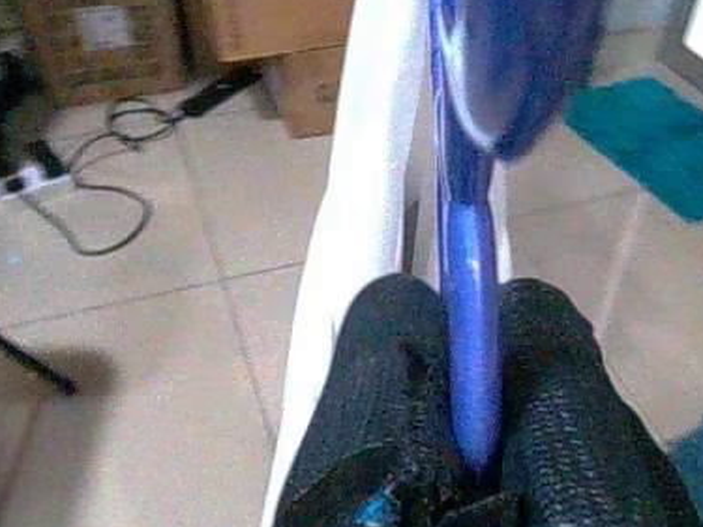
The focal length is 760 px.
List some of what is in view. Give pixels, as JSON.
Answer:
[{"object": "purple hanger", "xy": [460, 297]}]

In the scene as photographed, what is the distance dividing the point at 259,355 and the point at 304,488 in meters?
1.124

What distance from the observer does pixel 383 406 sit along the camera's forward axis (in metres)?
0.067

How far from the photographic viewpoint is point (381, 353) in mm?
74

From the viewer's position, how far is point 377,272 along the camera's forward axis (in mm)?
127

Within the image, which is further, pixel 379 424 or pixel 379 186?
pixel 379 186

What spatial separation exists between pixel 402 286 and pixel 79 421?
1.118 meters

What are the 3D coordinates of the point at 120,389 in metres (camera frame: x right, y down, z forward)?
(-0.339, 0.186, 1.144)

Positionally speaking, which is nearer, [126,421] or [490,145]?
[490,145]

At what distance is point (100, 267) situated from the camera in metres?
1.332

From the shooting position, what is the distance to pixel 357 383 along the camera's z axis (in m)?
0.071

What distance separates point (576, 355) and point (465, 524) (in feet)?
0.074

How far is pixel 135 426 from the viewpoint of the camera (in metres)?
1.095

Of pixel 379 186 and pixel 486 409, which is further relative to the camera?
pixel 379 186

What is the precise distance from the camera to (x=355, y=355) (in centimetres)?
7.6

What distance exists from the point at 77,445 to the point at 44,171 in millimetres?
638

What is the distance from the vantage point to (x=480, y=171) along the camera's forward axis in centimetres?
6.4

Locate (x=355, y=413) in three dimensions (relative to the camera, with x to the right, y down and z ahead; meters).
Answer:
(0.000, 0.013, 0.068)
